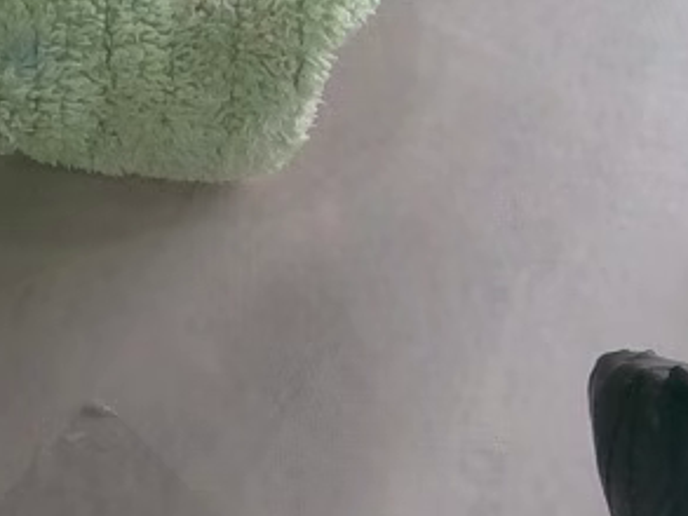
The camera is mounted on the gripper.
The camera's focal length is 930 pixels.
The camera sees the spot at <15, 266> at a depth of 14.6 centimeters.
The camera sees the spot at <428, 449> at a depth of 14.8 centimeters.
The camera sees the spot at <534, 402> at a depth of 15.8 centimeters.
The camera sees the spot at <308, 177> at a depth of 17.1 centimeters.
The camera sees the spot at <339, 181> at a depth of 17.3 centimeters.
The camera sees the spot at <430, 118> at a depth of 18.7 centimeters.
